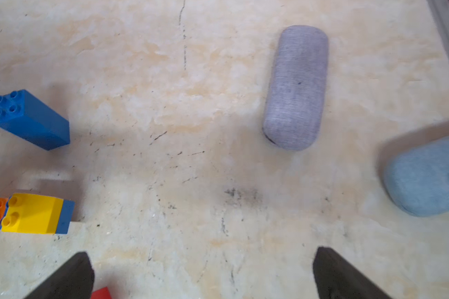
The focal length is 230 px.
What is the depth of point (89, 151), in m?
0.305
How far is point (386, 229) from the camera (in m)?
0.241
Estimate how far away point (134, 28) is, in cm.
38.1
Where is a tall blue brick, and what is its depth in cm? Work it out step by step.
Position in the image: (22, 114)
Edge pixels: (23, 138), (42, 102)
Span in pixels = sqrt((42 - 23)^2 + (138 - 102)^2) = 41 px
True span: about 4.5 cm
Distance from the camera = focal length * true span / span in pixels = 230 * 4.5 / 41 = 25.2 cm
